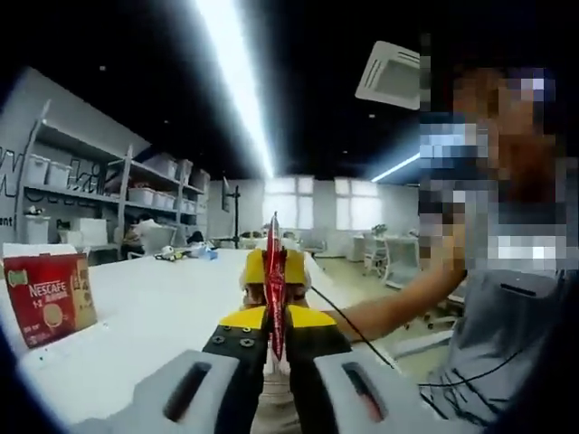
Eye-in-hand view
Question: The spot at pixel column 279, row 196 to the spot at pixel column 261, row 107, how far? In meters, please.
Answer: 2.87 metres

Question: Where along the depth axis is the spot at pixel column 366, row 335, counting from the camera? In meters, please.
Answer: 0.28 metres

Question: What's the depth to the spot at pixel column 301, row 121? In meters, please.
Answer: 2.79 metres

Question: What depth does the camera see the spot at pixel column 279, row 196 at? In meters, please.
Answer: 5.09 metres

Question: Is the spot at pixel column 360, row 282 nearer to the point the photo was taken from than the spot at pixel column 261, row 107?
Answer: Nope

